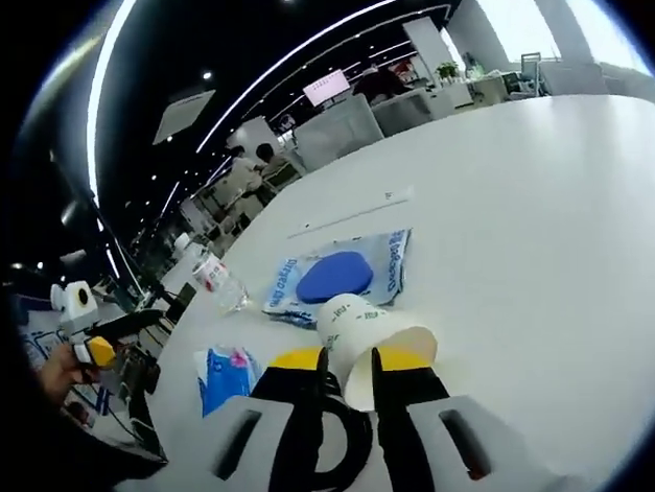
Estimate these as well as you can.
Tell me if the spot at (465, 379) is farther away than the spot at (299, 119). Yes or no?
=> No
what depth is the white paper cup at (373, 337) at
Roughly is fine.
=> 115mm
Please report the distance between the lens and the spot at (406, 281). Roughly is fine.
=> 227mm
If I'm looking through this camera, how far away is the spot at (290, 94)? Roughly is fine.
=> 4732mm
Tell me how far into the scene the spot at (455, 134) sits, measured from the camera. Roughly is fine.
=> 484mm
the depth at the spot at (261, 289)? Roughly is fine.
=> 414mm
If I'm looking through this camera, how far away is the spot at (435, 194)? Roughly is fine.
=> 320mm
